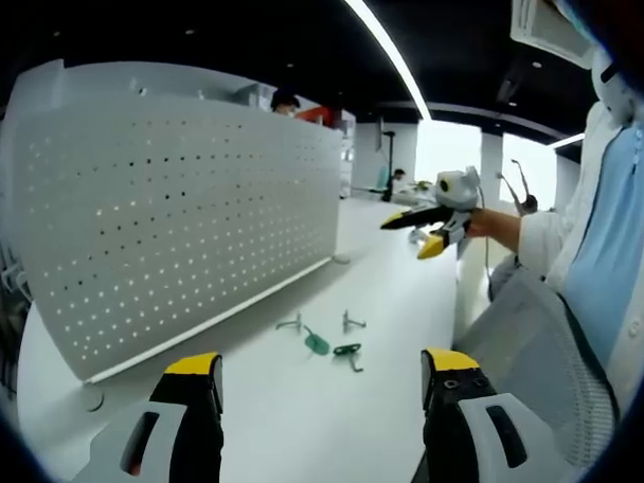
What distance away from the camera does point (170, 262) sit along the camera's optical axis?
270 millimetres

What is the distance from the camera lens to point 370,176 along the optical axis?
514.5cm

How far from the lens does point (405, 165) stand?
489.3 centimetres

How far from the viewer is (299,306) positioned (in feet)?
1.416

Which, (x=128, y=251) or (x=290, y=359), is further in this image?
(x=290, y=359)

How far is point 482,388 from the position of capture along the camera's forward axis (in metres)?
0.058

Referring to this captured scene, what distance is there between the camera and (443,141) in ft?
14.048

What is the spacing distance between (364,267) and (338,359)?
355mm

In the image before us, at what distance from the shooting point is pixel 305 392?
239 millimetres

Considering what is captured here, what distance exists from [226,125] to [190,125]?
0.064 m

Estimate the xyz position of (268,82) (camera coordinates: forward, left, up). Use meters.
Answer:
(2.923, 0.855, 2.610)

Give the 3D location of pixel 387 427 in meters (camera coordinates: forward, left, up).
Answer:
(0.186, -0.077, -0.213)

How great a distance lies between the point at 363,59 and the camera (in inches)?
100.05

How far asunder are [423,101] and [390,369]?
4.607 m

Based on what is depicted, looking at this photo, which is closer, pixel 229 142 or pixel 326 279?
pixel 229 142

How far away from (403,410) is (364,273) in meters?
0.398

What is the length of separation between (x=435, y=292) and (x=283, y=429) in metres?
0.452

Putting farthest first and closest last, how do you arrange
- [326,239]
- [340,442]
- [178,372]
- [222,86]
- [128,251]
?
[222,86]
[326,239]
[128,251]
[340,442]
[178,372]

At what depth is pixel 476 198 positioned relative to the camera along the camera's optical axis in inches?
12.75

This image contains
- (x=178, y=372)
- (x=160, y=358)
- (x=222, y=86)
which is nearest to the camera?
(x=178, y=372)

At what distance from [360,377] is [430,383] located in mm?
226

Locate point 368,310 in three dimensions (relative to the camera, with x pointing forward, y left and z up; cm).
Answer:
(42.4, -9.2, -13.7)

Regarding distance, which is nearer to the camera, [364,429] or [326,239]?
[364,429]
